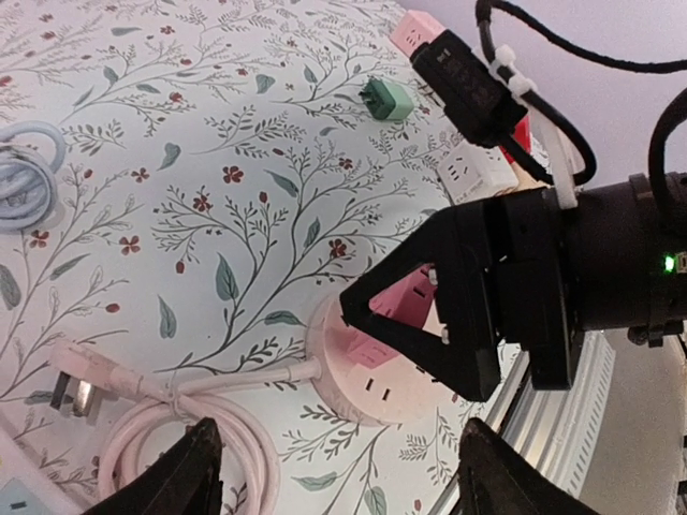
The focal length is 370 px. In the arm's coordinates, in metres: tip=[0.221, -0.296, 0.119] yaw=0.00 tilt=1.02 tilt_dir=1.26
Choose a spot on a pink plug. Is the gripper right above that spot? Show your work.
Pink plug: pixel (404, 303)
Spot straight below the gripper: (248, 438)
Error right in the picture: about 0.050 m
Error up in the picture: about 0.064 m
Picture right, in the arm's axes = (cos(yaw), sin(yaw)) = (cos(0.00), sin(0.00)) = (1.000, 0.000)
Picture up, in the arm's axes = (-sin(yaw), cos(yaw)) = (0.000, 1.000)
Move = error right * picture right + error up * picture up = 0.050 * (1.000, 0.000) + 0.064 * (0.000, 1.000) = (0.050, 0.064) m
New position = tip + move = (0.221, -0.296) + (0.050, 0.064) = (0.271, -0.232) m
Distance to move = sqrt(0.050^2 + 0.064^2) = 0.081 m
Lined up (within 0.02 m)? 0.081 >= 0.02, so no
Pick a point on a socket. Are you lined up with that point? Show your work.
Socket: pixel (390, 394)
Spot straight below the gripper: (248, 438)
Error right in the picture: about 0.075 m
Error up in the picture: about 0.029 m
Picture right, in the arm's axes = (cos(yaw), sin(yaw)) = (cos(0.00), sin(0.00)) = (1.000, 0.000)
Picture up, in the arm's axes = (-sin(yaw), cos(yaw)) = (0.000, 1.000)
Move = error right * picture right + error up * picture up = 0.075 * (1.000, 0.000) + 0.029 * (0.000, 1.000) = (0.075, 0.029) m
New position = tip + move = (0.221, -0.296) + (0.075, 0.029) = (0.296, -0.267) m
Distance to move = sqrt(0.075^2 + 0.029^2) = 0.080 m
Lined up (within 0.02 m)? 0.080 >= 0.02, so no
